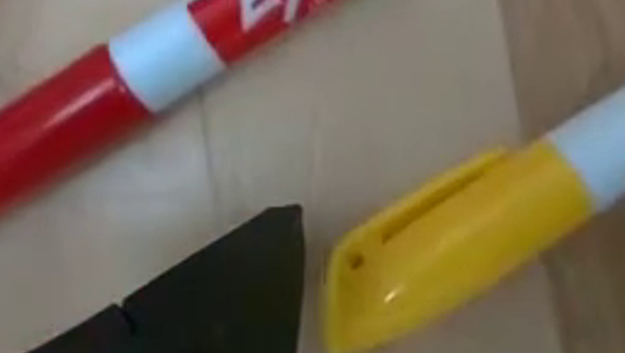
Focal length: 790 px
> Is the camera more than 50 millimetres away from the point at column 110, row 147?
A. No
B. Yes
B
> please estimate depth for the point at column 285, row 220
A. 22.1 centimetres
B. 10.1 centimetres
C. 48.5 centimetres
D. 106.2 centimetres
B
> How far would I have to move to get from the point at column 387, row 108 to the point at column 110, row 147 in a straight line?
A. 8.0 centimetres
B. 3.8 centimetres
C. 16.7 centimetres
B
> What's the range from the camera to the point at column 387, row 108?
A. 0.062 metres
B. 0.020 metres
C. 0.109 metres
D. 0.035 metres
C
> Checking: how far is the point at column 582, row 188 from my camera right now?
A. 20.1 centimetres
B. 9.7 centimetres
B
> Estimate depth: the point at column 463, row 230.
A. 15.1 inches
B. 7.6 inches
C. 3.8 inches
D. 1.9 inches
C
